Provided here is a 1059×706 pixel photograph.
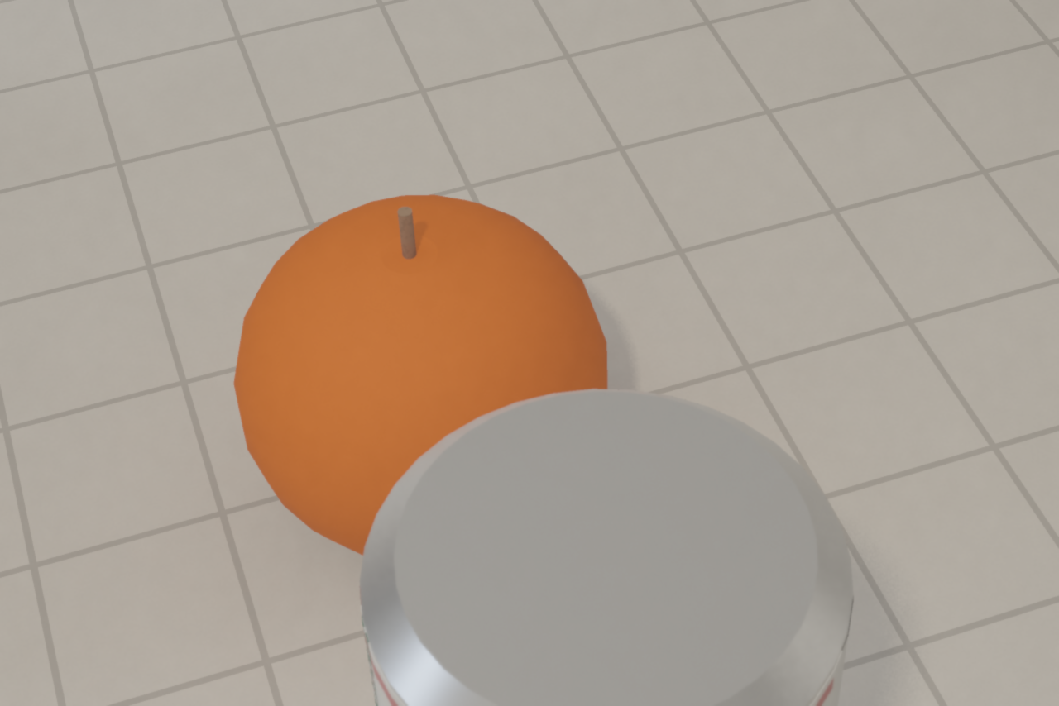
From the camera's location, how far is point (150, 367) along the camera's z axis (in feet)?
1.349

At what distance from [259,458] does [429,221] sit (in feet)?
0.173

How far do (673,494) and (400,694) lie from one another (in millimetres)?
37

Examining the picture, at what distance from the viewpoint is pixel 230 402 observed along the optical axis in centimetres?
40.3

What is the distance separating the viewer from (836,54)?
1.563 feet

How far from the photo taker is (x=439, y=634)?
0.199 meters

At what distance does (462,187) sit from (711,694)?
267mm

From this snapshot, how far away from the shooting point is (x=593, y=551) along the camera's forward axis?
0.205 metres

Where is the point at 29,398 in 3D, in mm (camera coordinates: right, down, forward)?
(-105, 10, 406)

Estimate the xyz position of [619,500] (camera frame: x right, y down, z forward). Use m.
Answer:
(0.010, 0.016, 0.210)

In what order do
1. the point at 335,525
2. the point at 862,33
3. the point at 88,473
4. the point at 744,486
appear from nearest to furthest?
1. the point at 744,486
2. the point at 335,525
3. the point at 88,473
4. the point at 862,33

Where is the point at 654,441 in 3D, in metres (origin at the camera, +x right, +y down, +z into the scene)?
(0.014, 0.010, 0.216)

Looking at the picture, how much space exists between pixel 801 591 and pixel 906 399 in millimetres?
203

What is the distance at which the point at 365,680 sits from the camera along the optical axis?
0.355 metres

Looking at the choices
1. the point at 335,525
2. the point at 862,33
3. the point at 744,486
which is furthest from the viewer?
the point at 862,33

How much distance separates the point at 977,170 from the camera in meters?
0.445

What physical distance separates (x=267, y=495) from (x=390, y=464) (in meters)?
0.063

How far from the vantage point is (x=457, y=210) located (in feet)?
1.151

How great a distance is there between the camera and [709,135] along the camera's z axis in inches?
17.99

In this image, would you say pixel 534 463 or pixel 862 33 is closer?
pixel 534 463

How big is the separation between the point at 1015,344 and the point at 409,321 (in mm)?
145

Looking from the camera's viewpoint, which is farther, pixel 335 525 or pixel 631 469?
pixel 335 525
